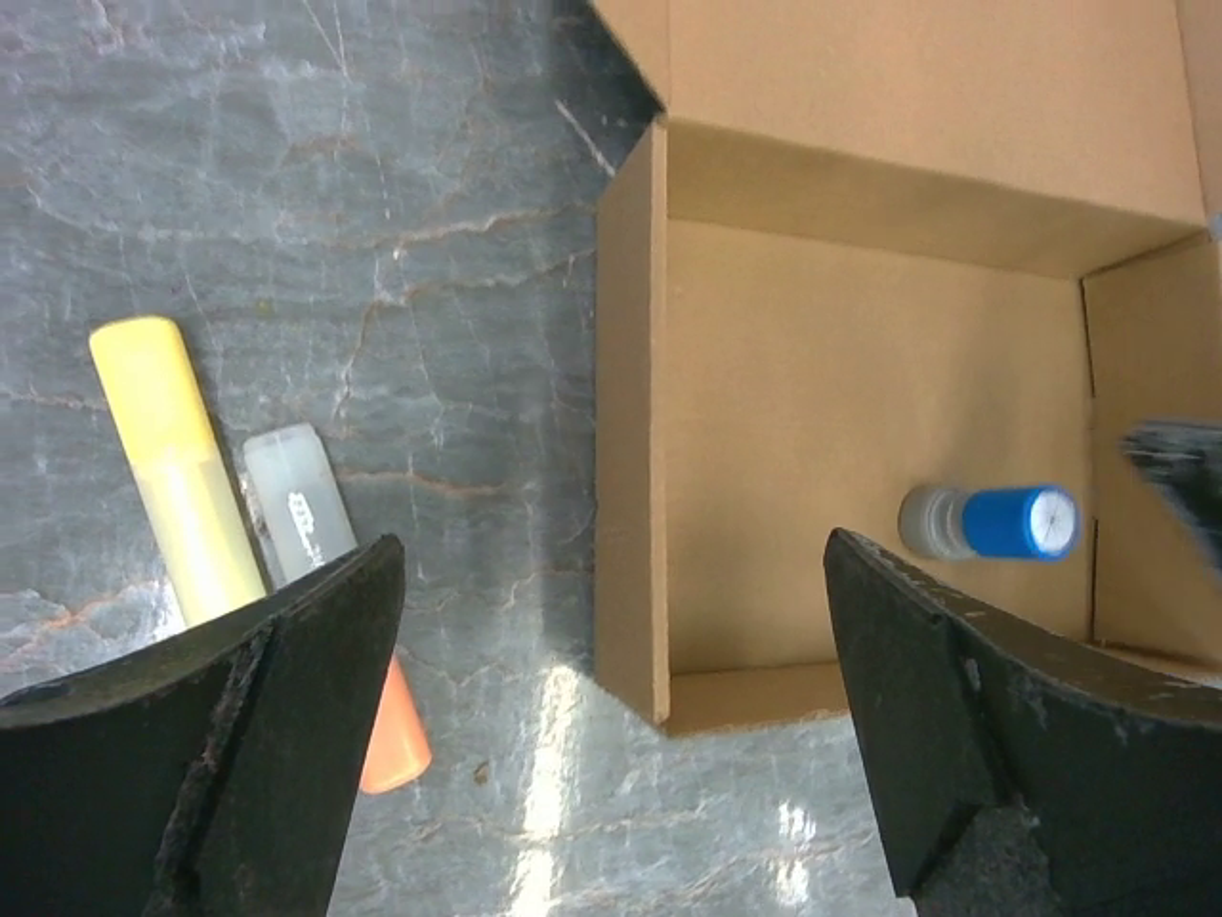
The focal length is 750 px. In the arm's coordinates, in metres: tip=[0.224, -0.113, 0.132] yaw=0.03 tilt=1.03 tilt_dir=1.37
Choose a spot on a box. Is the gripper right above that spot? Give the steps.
Box: pixel (905, 249)
Where the gripper would land: (494, 550)
Offset right in the picture ≈ 0.177 m
Offset up in the picture ≈ 0.130 m
Picture right, in the arm's axes = (cos(yaw), sin(yaw)) = (cos(0.03), sin(0.03)) = (1.000, 0.030)
Picture up, in the arm's axes = (-sin(yaw), cos(yaw)) = (-0.030, 1.000)
Move = offset right × picture right + offset up × picture up = 0.177 × (1.000, 0.030) + 0.130 × (-0.030, 1.000) = (0.173, 0.135) m
Goal = tip + move = (0.224, -0.113) + (0.173, 0.135) = (0.397, 0.022) m
Distance to move = √(0.173² + 0.135²) = 0.219 m
Lined up (within 0.02 m)? 0.219 ≥ 0.02, so no
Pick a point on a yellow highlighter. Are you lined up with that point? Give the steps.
Yellow highlighter: pixel (142, 362)
Where the gripper would land: (494, 550)
Offset right in the picture ≈ -0.108 m
Offset up in the picture ≈ 0.056 m
Picture right, in the arm's axes = (cos(yaw), sin(yaw)) = (cos(0.03), sin(0.03)) = (1.000, 0.030)
Picture up, in the arm's axes = (-sin(yaw), cos(yaw)) = (-0.030, 1.000)
Move = offset right × picture right + offset up × picture up = -0.108 × (1.000, 0.030) + 0.056 × (-0.030, 1.000) = (-0.110, 0.053) m
Goal = tip + move = (0.224, -0.113) + (-0.110, 0.053) = (0.114, -0.060) m
Distance to move = √((-0.110)² + 0.053²) = 0.122 m
Lined up (within 0.02 m)? 0.122 ≥ 0.02, so no
